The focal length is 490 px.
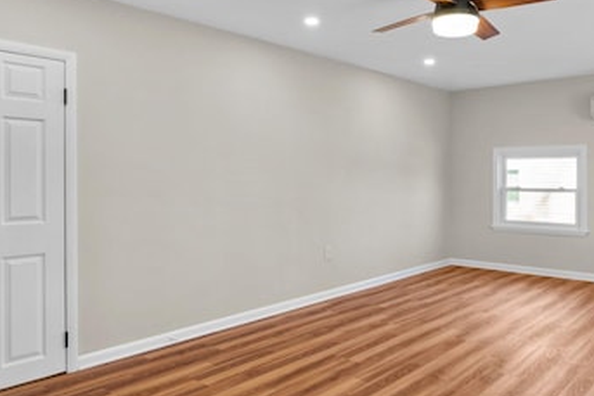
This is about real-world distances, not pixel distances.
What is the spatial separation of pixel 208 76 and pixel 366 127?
7.18ft

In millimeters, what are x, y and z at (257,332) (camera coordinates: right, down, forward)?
(-315, 1131, 4260)

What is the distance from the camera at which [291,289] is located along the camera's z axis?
16.4ft

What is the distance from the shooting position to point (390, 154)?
6.13 m

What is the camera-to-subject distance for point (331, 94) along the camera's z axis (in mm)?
5316

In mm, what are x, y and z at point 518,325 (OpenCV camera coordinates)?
(1952, 1118, 4209)

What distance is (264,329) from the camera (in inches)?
172

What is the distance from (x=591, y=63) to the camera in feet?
17.1

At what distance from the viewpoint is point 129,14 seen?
3779mm

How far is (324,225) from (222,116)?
5.54ft

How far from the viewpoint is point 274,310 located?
4808mm

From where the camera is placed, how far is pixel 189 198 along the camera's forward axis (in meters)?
4.16

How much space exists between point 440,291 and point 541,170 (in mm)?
2352

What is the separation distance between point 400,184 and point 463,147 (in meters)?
1.43

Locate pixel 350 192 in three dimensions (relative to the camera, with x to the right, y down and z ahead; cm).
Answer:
(63, -7, 560)

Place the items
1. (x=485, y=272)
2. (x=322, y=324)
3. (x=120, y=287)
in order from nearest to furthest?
(x=120, y=287) → (x=322, y=324) → (x=485, y=272)

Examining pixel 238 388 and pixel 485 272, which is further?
pixel 485 272

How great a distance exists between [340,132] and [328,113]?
0.91 ft

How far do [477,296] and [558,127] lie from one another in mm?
2582

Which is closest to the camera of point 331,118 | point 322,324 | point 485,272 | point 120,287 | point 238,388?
point 238,388

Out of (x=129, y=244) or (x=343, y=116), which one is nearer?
(x=129, y=244)

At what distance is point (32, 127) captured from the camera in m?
3.36

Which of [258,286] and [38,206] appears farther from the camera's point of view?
[258,286]
